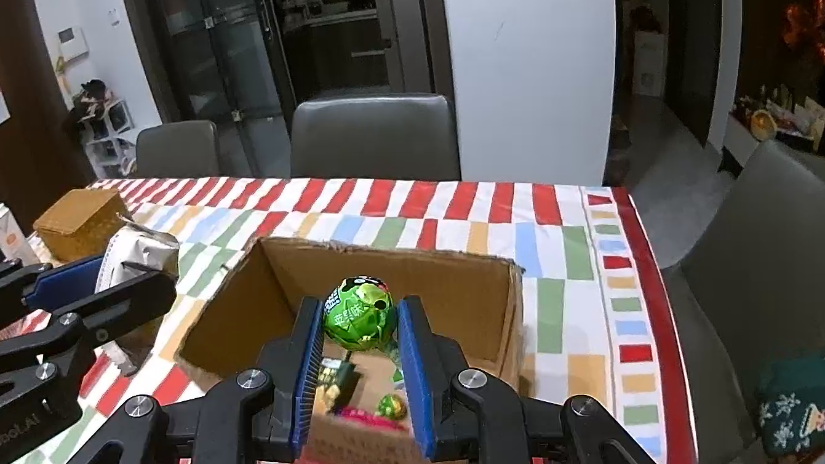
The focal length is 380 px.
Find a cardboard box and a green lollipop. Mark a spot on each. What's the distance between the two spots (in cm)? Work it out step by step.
Cardboard box: pixel (472, 296), depth ≈ 30.1 cm
Green lollipop: pixel (359, 312), depth ≈ 11.4 cm
Offset in the image plane ≈ 10.3 cm
Depth offset = 30.1 - 11.4 = 18.7 cm
Straight-line distance = √(offset in the image plane² + depth offset²) = √(10.3² + 18.7²) = 21.3 cm
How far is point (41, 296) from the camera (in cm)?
11.7
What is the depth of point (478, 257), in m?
0.281
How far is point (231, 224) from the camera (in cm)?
67.1
